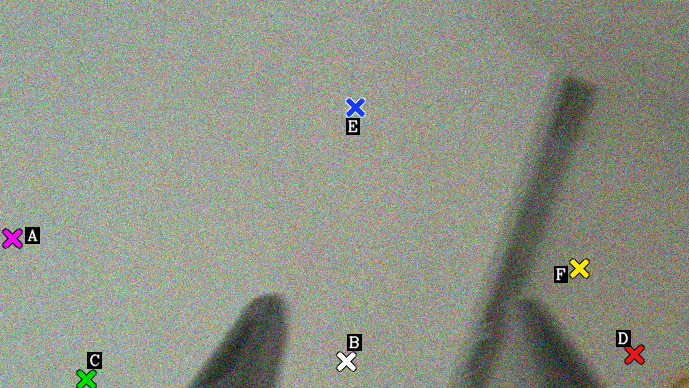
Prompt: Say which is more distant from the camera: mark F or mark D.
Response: mark F

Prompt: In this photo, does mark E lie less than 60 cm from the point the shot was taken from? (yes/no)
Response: no

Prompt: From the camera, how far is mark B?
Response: roughly 83.0 cm

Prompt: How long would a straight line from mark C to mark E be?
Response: roughly 53.2 cm

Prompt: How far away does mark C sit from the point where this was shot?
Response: roughly 76.2 cm

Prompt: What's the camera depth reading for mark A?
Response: roughly 68.3 cm

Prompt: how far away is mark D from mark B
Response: roughly 41.6 cm

